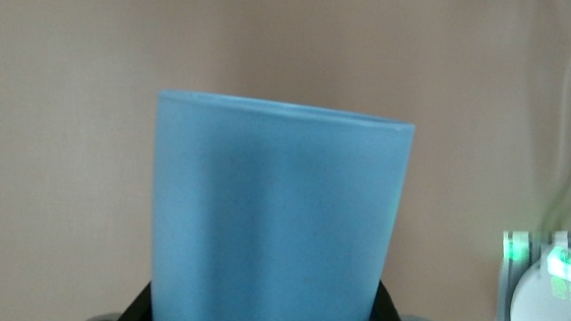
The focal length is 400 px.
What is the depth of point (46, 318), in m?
0.396
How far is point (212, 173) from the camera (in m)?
0.098
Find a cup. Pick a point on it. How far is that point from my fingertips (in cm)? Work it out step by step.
Where the fingertips would meet: at (268, 285), depth: about 16.4 cm
Cup: at (276, 195), depth: about 10.0 cm
Forward = object depth - fingertip depth = 10.0 - 16.4 = -6.4 cm
Right of the fingertips: about 0.6 cm
Down from the fingertips: about -4.7 cm
Total distance = sqrt(forward^2 + right^2 + down^2) = sqrt((-6.4)^2 + 0.6^2 + (-4.7)^2) = 8.0 cm
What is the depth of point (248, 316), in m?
0.108
